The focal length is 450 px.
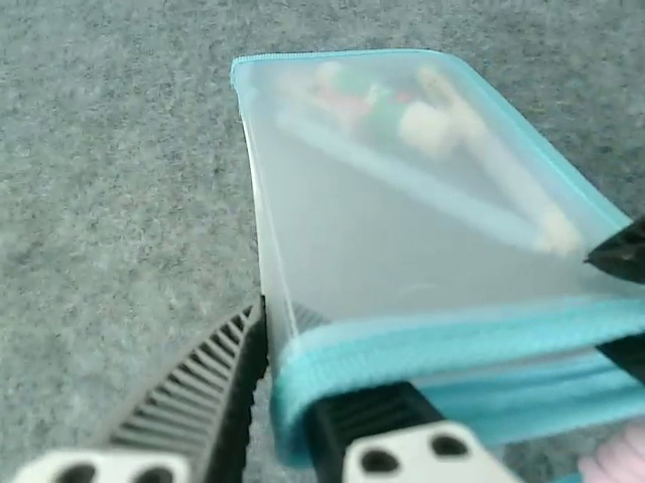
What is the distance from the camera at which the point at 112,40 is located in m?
0.282

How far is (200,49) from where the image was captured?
275mm

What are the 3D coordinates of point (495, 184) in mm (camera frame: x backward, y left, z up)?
(-207, -79, 27)

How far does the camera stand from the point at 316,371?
0.294ft

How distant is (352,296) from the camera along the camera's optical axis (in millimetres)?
162

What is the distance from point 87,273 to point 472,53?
0.788 ft

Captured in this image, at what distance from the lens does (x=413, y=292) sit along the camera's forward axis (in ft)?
0.548

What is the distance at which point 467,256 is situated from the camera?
0.595 feet

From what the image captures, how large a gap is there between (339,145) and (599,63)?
0.160 meters

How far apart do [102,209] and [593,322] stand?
225mm

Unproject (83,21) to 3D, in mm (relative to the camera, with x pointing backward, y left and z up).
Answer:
(-289, 151, 141)

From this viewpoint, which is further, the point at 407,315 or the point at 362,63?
the point at 362,63

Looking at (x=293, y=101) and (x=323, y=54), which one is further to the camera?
(x=323, y=54)

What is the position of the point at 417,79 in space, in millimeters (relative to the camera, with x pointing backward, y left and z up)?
(-246, -52, 88)

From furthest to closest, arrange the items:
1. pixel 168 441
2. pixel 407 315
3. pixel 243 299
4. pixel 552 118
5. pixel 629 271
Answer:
pixel 552 118 → pixel 243 299 → pixel 407 315 → pixel 629 271 → pixel 168 441

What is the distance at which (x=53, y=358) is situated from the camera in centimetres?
21.1

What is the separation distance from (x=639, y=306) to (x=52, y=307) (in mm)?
235

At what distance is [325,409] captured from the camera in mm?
85

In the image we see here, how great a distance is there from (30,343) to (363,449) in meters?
0.203

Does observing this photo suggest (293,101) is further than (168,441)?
Yes

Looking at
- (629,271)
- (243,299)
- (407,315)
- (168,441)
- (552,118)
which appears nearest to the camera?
(168,441)

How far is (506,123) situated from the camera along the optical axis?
0.766ft

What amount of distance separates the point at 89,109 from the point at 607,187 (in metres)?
0.282
